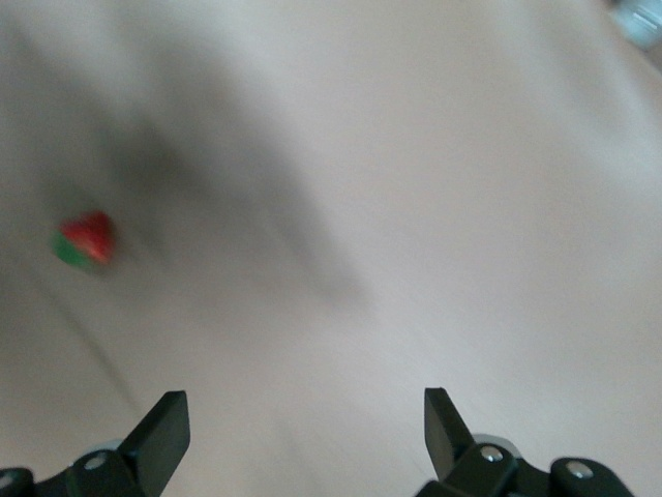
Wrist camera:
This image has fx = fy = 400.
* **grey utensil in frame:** False
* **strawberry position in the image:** (85, 240)
